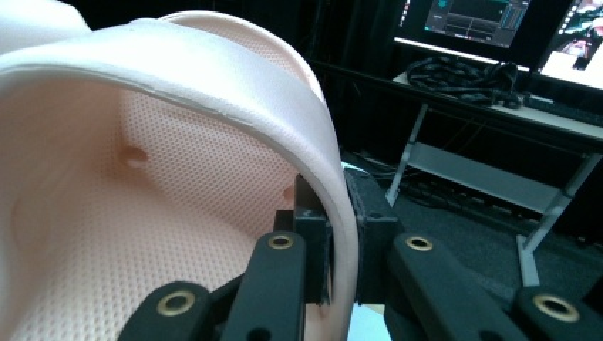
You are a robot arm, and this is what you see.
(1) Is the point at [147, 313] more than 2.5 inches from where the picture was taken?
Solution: no
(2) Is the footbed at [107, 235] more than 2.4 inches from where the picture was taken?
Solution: yes
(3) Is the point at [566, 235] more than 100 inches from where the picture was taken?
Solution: no
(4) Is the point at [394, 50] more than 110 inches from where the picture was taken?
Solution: no
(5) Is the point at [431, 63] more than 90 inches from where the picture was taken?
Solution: no
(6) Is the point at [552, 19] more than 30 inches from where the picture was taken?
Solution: yes
